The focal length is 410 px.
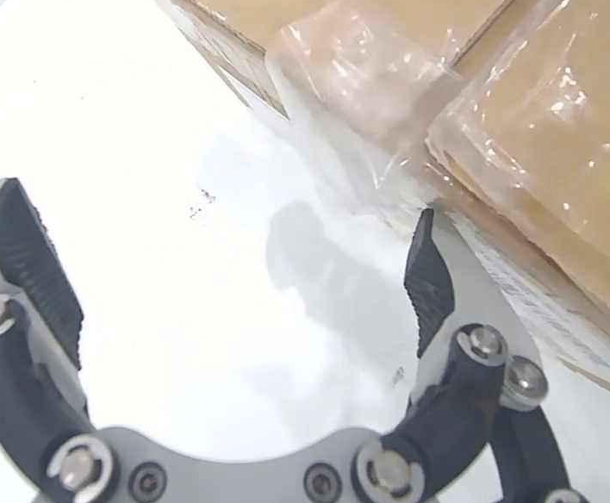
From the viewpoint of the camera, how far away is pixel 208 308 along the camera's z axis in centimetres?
28.3

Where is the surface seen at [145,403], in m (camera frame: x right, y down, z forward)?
(-0.111, 0.107, 0.289)

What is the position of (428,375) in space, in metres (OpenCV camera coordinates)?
(0.023, 0.023, 0.086)

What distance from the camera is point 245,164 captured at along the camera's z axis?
0.916ft

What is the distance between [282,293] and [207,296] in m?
0.052

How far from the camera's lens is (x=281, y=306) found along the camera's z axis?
277mm

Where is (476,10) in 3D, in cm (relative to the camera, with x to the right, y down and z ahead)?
(4.5, -6.2, 10.4)

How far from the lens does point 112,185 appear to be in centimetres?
29.1

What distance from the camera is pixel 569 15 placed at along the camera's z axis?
91mm

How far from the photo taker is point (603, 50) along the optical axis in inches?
3.57

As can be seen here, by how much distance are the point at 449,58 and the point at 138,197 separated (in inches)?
9.59

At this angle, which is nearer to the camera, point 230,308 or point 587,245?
point 587,245

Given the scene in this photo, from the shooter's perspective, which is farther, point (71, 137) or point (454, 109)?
point (71, 137)

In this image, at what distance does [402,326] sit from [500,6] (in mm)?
196

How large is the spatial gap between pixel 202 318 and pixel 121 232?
0.088 metres

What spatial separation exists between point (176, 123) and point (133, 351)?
0.552ft

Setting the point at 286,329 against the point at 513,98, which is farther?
the point at 286,329

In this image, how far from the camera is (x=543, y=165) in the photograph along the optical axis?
0.298ft

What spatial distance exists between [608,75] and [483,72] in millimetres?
26

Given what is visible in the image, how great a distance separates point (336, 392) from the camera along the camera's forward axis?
274mm

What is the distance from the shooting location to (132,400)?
0.952 feet
